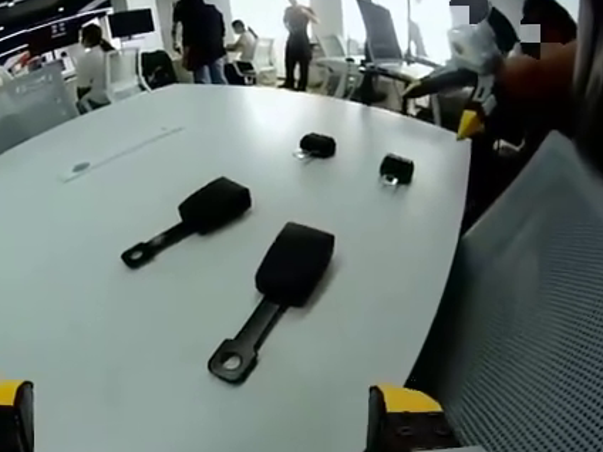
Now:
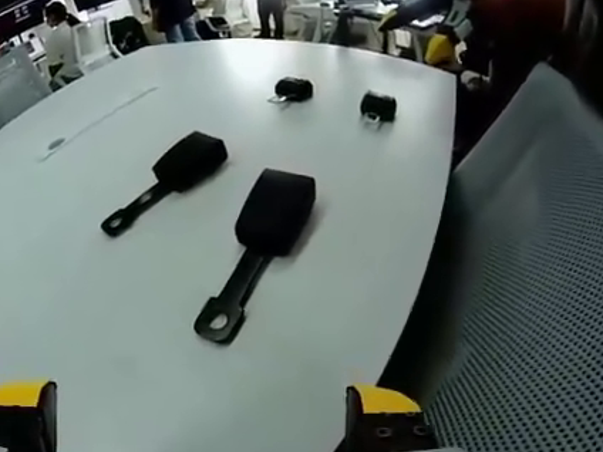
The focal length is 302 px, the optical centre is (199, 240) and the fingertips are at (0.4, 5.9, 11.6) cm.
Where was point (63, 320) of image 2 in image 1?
[71, 341]
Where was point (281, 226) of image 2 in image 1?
[299, 279]
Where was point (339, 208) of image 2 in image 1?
[353, 264]
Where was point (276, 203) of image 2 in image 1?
[296, 257]
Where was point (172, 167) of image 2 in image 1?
[197, 208]
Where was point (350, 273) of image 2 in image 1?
[360, 327]
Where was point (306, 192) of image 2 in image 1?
[325, 248]
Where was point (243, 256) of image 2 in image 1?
[261, 303]
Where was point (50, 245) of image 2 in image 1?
[66, 267]
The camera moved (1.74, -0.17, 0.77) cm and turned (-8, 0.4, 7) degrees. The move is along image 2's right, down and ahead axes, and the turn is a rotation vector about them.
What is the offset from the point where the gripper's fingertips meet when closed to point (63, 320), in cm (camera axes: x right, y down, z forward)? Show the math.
In image 1: (71, 341)
Lens distortion: too large to triangulate
Estimated depth ≈ 24.2 cm
Right of the camera ≈ -12.1 cm
Down from the camera ≈ 7.1 cm
From the fingertips = (right, down, depth) - fingertips = (-12.1, 7.1, 24.2) - (0.4, 5.9, 11.6) = (-12.5, 1.2, 12.6) cm
Would the fingertips close on that exact spot? no
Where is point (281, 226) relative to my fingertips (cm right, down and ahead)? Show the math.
In image 1: (299, 279)
Lens distortion: too large to triangulate
Estimated depth ≈ 22.6 cm
Right of the camera ≈ 6.3 cm
Down from the camera ≈ -1.1 cm
From the fingertips = (right, down, depth) - fingertips = (6.3, -1.1, 22.6) - (0.4, 5.9, 11.6) = (5.9, -7.0, 11.0) cm
Would the fingertips close on that exact spot? no
